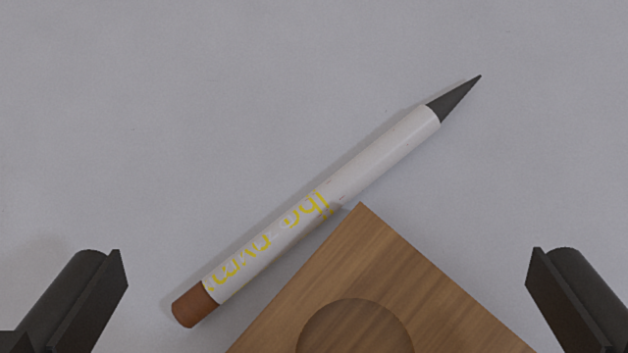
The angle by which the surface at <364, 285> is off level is 0 degrees.
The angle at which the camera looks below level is 76 degrees.
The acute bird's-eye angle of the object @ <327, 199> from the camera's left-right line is 39 degrees.
